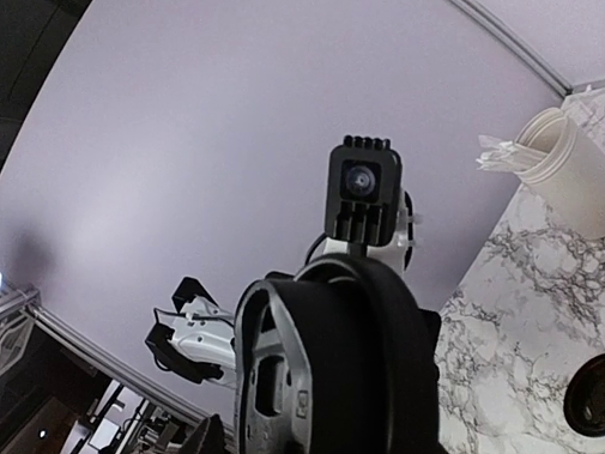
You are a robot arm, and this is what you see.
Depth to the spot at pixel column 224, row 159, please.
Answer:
around 29.5 inches
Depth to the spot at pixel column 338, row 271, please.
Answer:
around 4.0 inches
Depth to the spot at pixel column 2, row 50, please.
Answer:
around 85.1 inches
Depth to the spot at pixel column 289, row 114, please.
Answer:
around 29.3 inches
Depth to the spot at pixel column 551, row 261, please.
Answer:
around 20.8 inches
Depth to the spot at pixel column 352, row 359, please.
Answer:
around 3.0 inches
